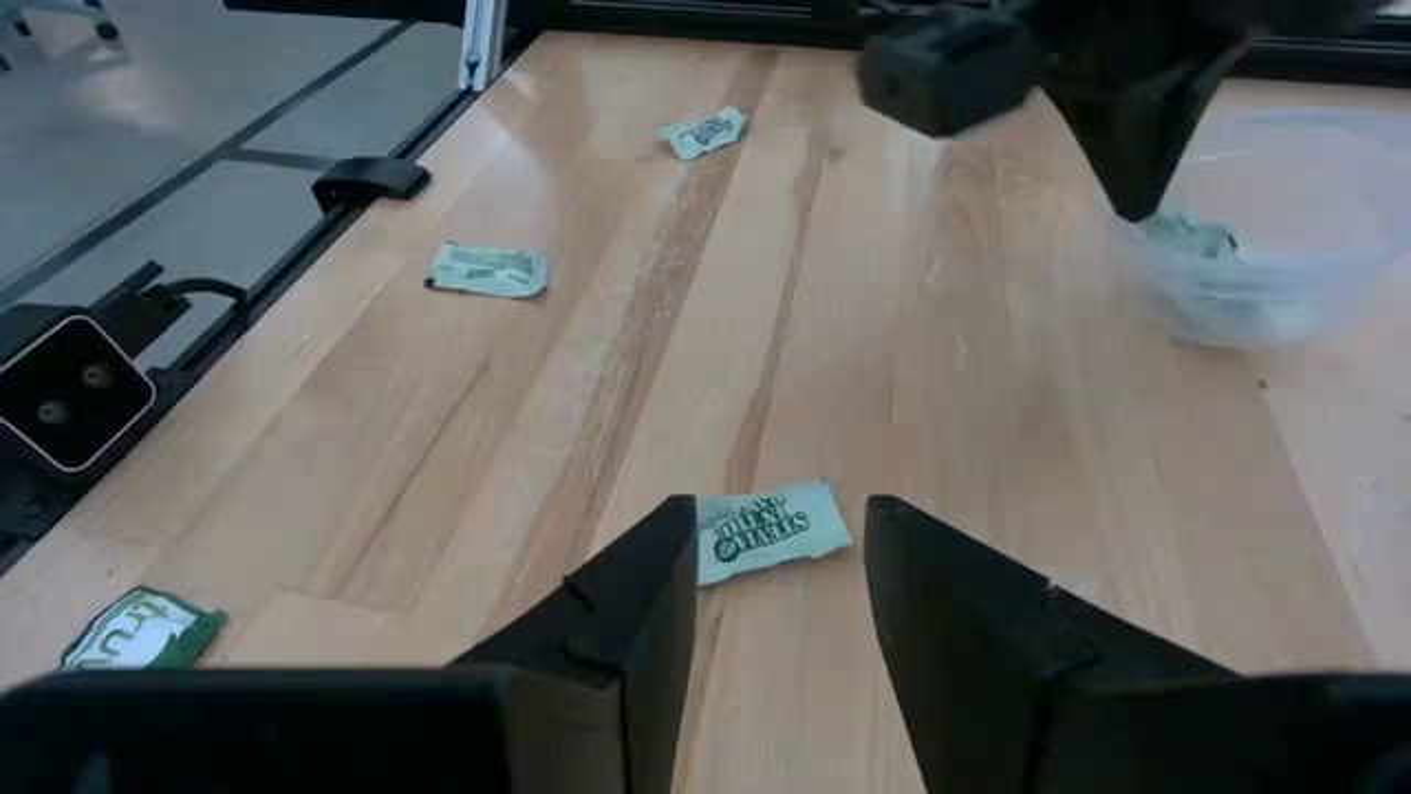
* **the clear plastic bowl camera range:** 36.2 centimeters
